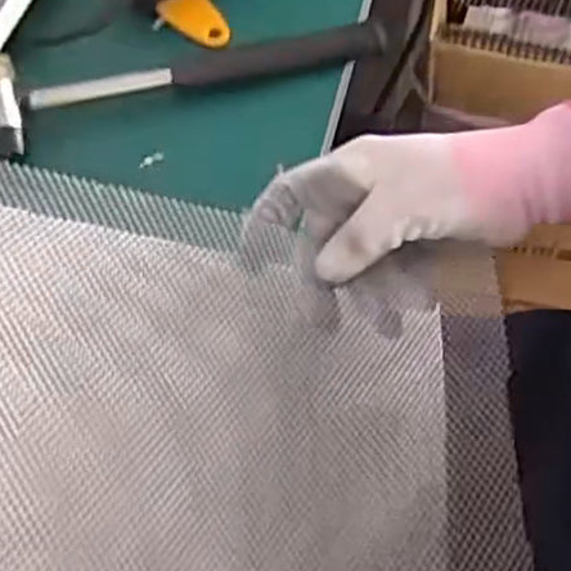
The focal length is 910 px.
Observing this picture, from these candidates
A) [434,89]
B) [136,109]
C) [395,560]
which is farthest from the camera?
[434,89]

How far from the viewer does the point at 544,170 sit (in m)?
0.444

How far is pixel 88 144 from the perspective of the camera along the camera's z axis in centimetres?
58.8

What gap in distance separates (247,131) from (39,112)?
12.8 centimetres

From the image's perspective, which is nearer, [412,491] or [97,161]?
[412,491]

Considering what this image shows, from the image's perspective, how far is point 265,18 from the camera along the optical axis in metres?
0.737

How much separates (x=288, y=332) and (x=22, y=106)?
0.227m

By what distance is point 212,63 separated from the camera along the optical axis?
0.576 m

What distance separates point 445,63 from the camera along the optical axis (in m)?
0.713

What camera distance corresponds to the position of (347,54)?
0.574m

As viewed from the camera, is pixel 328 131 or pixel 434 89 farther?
pixel 434 89

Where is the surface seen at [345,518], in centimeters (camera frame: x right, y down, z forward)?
(3.0, 11.6, 45.3)

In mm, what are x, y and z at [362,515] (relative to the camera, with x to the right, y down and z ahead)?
(39, 115, 454)

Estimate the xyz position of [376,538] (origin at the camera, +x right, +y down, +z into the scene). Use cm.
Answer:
(4.5, 12.6, 45.1)

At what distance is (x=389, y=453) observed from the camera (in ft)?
1.513

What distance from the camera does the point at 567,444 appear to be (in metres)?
0.495

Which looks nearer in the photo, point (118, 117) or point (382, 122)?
point (118, 117)

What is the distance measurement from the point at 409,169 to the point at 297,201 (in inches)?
2.34

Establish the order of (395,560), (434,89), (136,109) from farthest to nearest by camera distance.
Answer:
1. (434,89)
2. (136,109)
3. (395,560)

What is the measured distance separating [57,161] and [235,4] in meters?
0.224

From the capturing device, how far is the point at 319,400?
0.465m

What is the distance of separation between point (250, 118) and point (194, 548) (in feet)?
0.928

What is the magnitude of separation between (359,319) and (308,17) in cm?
35.8
